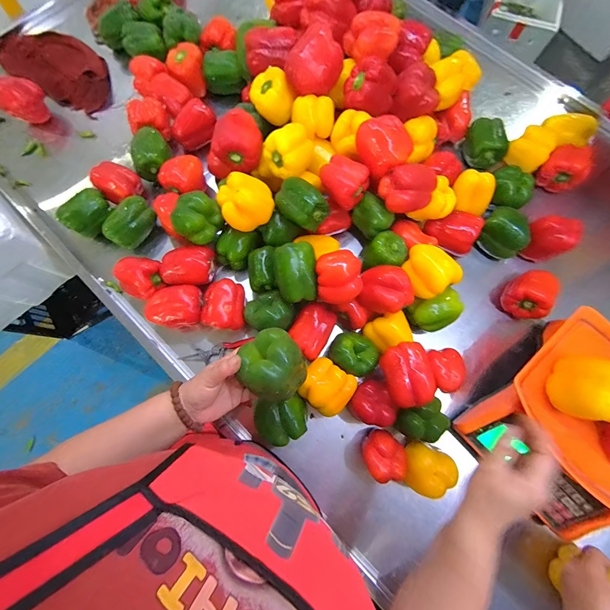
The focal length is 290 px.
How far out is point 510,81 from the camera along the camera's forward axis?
74.7cm

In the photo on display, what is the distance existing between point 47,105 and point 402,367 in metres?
0.96

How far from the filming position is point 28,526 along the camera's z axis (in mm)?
188

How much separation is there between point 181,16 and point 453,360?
3.053ft

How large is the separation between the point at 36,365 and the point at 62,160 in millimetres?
1099

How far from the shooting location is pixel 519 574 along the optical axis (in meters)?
0.52

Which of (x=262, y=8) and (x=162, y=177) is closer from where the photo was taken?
(x=162, y=177)

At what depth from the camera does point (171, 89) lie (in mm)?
631

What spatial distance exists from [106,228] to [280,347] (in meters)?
0.45

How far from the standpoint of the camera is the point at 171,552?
0.20 m

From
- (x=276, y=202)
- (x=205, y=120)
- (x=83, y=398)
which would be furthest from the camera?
(x=83, y=398)

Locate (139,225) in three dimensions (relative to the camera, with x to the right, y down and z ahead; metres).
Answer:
(-0.329, -0.158, 0.581)

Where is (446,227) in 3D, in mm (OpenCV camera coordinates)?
(277, -152, 573)

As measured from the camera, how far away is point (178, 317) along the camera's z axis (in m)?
0.53

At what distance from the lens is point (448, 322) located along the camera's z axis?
21.37 inches

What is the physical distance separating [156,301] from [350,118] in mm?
494

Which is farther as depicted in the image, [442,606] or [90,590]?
[442,606]

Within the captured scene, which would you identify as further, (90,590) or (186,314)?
(186,314)

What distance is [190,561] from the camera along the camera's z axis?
20.8 centimetres

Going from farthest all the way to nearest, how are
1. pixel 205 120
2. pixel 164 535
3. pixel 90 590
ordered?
pixel 205 120, pixel 164 535, pixel 90 590

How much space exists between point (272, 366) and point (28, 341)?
61.92 inches

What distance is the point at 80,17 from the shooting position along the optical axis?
0.82 m

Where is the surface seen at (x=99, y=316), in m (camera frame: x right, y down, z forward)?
(-0.962, 0.053, 1.366)
